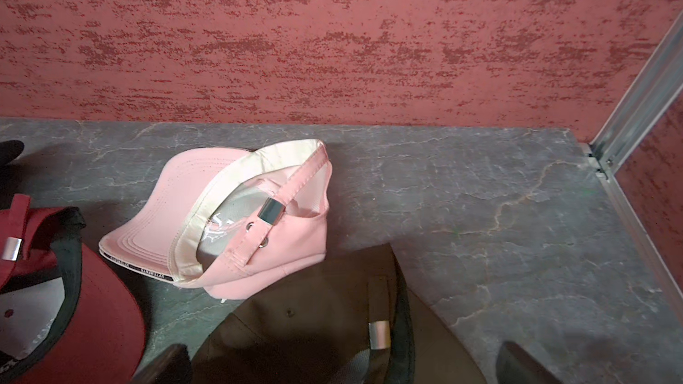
Query: Sideways adjustment for the pink cap at column 228, row 206?
[A] right 5.9 in
[B] left 5.9 in
Result: B
Query: The silver buckle at column 13, row 243: still ahead of the fingertips after they advance 16 in in the direction they face?
[A] Yes
[B] No
Result: B
Query: gripper pushed 2.4 in where it points... still short of the brown cap at column 335, row 377?
[A] Yes
[B] No
Result: A
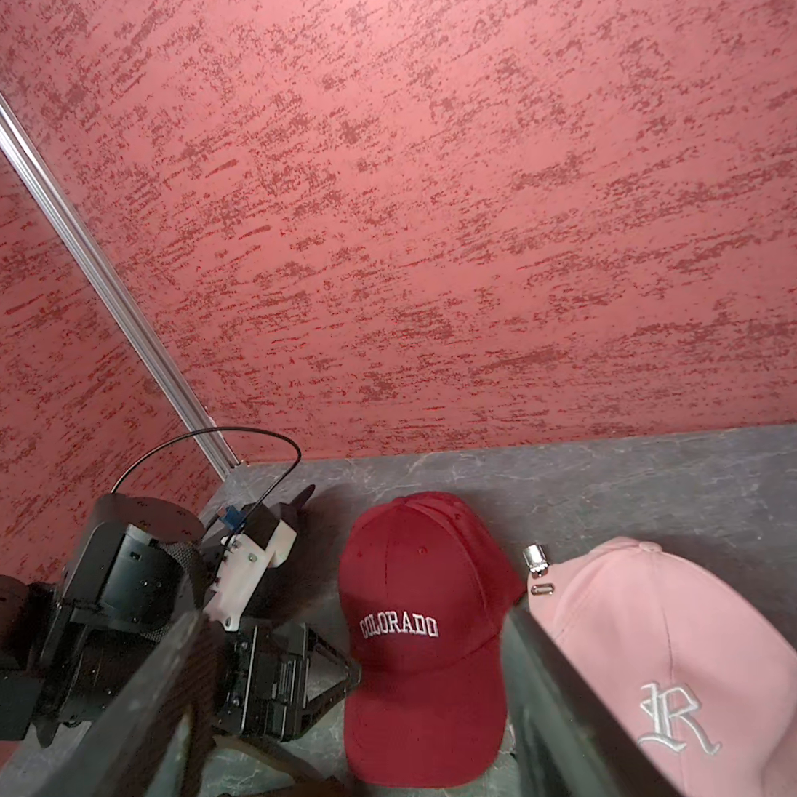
Query: Sideways adjustment for the red COLORADO cap at column 429, row 582?
[A] left 2.6 in
[B] right 2.6 in
Result: B
Query: The red COLORADO cap at column 429, row 582: still ahead of the fingertips after they advance 20 in in the direction they face?
[A] No
[B] Yes
Result: A
Query: gripper pushed 3 in where it points... still short of the pink cap at column 695, row 673?
[A] Yes
[B] No
Result: A
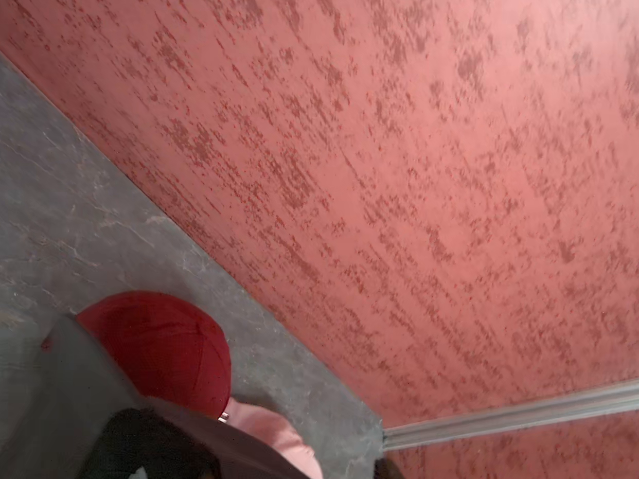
Query: Sideways adjustment for the red cap at column 158, row 336?
[A] right 5.4 in
[B] left 5.4 in
Result: B
Query: The red cap at column 158, row 336: still ahead of the fingertips after they advance 4 in in the direction they face?
[A] Yes
[B] No
Result: A
